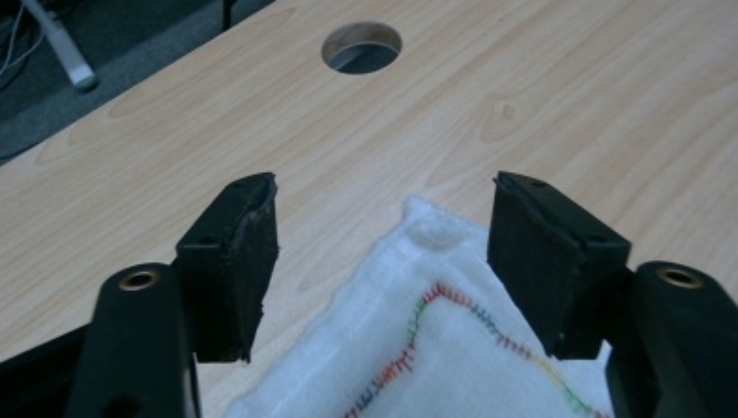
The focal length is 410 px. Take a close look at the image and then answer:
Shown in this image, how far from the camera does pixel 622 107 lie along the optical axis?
0.207 metres

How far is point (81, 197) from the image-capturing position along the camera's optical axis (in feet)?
0.687

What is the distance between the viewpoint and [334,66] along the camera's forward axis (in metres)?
0.253

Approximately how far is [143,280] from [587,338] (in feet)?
0.276

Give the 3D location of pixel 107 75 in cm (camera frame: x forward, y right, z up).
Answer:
(131.2, -86.2, 43.9)

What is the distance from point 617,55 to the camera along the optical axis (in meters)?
0.226

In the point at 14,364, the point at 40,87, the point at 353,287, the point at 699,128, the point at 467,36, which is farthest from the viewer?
the point at 40,87

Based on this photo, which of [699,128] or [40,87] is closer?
[699,128]

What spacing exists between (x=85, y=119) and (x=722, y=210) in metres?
0.332

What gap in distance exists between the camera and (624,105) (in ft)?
0.680

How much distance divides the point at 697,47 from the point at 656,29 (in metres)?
0.023

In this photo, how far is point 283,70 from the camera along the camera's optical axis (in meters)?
0.247

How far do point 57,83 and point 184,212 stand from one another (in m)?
1.524

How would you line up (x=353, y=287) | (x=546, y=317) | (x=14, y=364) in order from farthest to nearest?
(x=353, y=287)
(x=546, y=317)
(x=14, y=364)

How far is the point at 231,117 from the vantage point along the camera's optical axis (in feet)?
0.755

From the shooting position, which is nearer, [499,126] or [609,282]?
[609,282]

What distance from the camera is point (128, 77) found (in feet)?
4.261

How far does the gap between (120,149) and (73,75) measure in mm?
1387

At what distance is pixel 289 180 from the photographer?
203mm

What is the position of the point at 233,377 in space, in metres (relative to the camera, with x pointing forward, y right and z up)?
(0.155, -0.053, -0.066)

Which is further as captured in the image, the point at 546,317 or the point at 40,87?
the point at 40,87

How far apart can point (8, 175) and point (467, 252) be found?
25.3 centimetres

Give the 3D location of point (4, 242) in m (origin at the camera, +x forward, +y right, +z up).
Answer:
(0.199, -0.184, -0.017)
